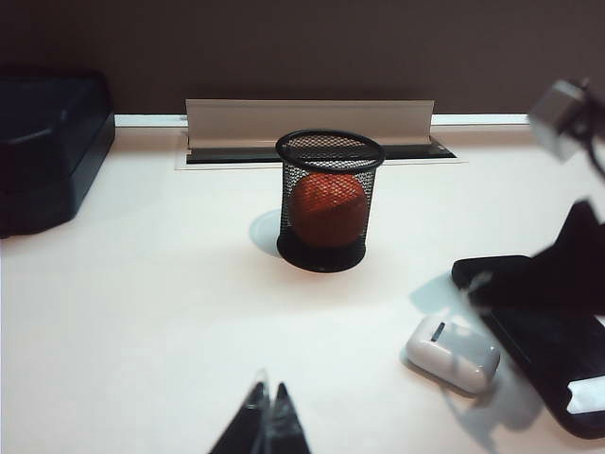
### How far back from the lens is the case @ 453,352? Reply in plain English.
That's 27.2 cm.

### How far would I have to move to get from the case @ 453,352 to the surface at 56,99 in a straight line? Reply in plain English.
The distance is about 43.8 cm.

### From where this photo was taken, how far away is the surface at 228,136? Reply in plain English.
I'd estimate 61.6 cm.

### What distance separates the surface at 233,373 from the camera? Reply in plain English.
It's 27.5 cm away.

